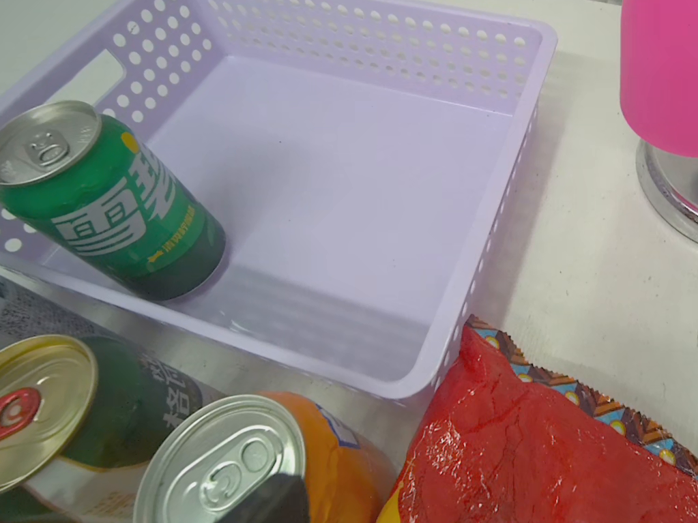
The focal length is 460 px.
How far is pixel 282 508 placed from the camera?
0.285ft

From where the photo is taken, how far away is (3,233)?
0.39 m

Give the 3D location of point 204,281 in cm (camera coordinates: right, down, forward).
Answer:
(-9.0, 1.1, 35.5)

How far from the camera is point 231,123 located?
42.1cm

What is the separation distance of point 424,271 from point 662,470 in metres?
0.17

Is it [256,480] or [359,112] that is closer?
[256,480]

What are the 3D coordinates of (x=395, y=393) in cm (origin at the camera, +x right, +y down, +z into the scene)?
(2.2, 5.3, 20.7)

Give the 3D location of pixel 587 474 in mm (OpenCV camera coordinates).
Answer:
(114, 97, 206)

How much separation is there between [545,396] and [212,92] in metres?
0.37

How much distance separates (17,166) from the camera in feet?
0.93

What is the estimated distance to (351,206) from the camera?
351 mm

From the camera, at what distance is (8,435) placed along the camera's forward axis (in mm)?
210

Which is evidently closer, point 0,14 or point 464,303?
point 464,303

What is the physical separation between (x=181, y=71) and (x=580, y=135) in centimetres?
36.1

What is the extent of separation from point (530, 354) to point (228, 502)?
0.581 ft

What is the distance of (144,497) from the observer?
18.2cm

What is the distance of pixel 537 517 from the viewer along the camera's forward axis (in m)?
0.20

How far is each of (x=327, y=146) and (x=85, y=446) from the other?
0.24 meters

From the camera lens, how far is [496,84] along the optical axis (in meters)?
0.33

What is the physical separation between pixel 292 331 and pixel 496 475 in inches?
6.15

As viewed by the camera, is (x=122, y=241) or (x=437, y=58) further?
(x=437, y=58)

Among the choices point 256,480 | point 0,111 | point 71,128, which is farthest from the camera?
point 0,111

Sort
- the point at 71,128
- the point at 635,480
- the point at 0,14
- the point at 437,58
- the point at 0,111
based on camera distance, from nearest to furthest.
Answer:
the point at 635,480, the point at 71,128, the point at 437,58, the point at 0,111, the point at 0,14
